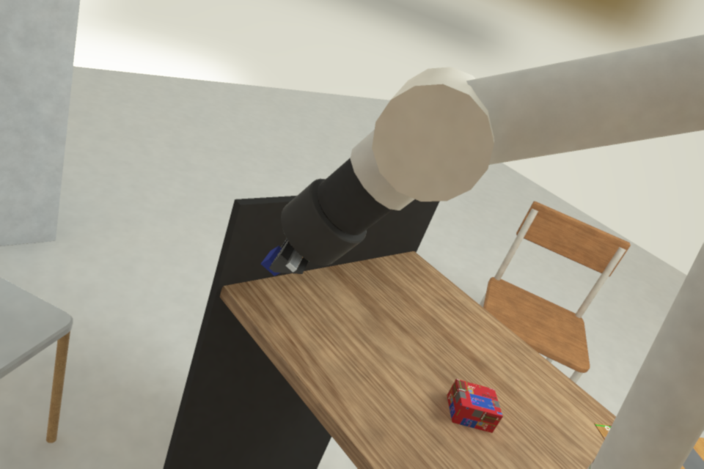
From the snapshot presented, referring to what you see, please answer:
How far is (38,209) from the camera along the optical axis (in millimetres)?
2290

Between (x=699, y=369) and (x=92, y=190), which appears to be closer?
(x=699, y=369)

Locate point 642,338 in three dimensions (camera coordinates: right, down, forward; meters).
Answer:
(1.833, 0.656, 3.514)

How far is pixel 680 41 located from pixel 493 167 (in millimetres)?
5504

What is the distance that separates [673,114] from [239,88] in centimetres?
511.3

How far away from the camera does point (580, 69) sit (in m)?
0.42

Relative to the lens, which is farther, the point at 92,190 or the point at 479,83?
the point at 92,190

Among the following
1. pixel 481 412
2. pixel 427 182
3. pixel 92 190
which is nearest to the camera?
pixel 427 182

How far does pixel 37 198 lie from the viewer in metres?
2.26

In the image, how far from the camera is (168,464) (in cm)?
128.4

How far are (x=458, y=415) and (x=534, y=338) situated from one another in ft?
4.34

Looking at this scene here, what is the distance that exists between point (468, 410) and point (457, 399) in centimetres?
2.8

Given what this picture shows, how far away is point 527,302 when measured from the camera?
93.93 inches

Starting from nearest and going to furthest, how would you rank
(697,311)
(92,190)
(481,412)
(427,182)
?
(427,182) → (697,311) → (481,412) → (92,190)

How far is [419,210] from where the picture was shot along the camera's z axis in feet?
4.44

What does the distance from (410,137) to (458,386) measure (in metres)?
0.65

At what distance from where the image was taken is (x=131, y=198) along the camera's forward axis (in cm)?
292.7

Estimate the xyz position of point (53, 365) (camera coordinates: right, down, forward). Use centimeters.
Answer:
(-100.4, 44.0, 186.7)

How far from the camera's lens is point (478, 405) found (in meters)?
0.94

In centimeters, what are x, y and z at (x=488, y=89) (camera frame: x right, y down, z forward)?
(10.7, -11.3, 43.5)

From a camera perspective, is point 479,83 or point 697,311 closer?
point 479,83

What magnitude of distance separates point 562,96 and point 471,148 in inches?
3.07

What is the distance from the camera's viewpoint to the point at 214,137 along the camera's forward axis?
13.104 ft
